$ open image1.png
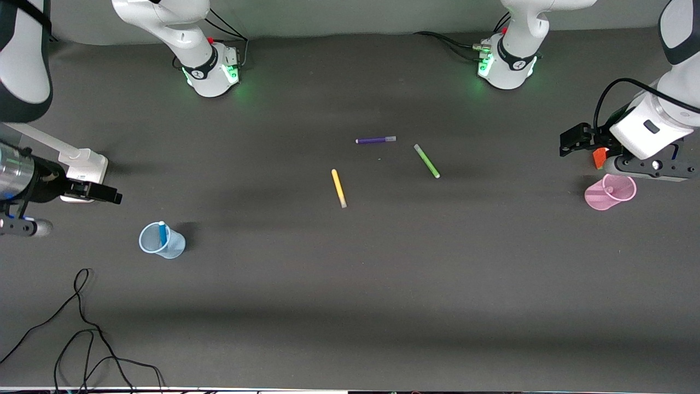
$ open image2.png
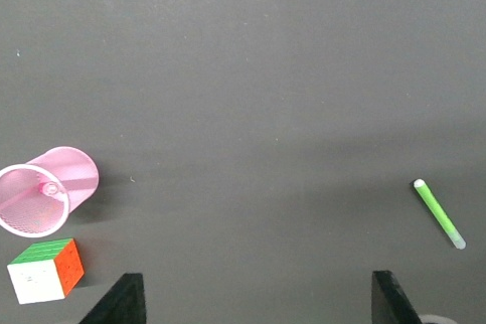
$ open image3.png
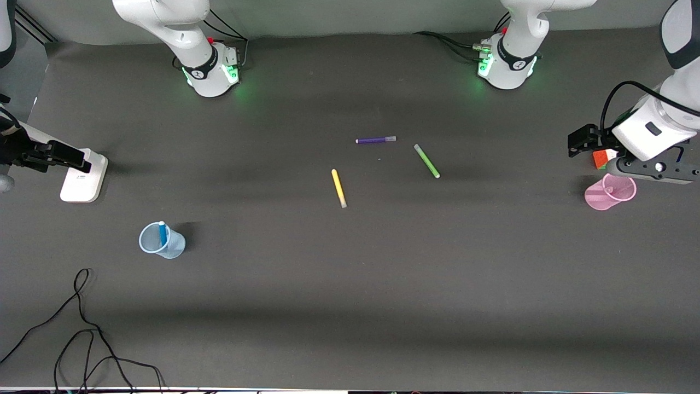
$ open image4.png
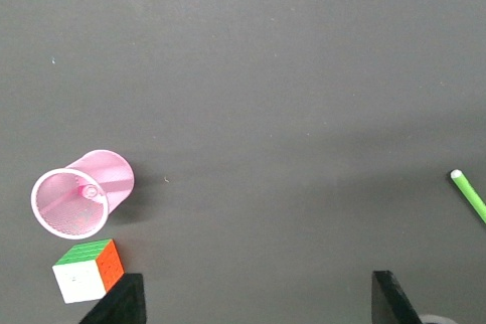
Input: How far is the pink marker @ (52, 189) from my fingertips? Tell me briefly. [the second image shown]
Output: The pink marker @ (52, 189) lies roughly 36.5 centimeters from the fingertips.
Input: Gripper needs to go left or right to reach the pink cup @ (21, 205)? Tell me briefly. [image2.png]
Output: With respect to the fingers, the pink cup @ (21, 205) is located on the left.
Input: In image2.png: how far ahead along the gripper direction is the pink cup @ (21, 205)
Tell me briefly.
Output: The approach depth from the fingertips to the pink cup @ (21, 205) is about 30.9 centimeters.
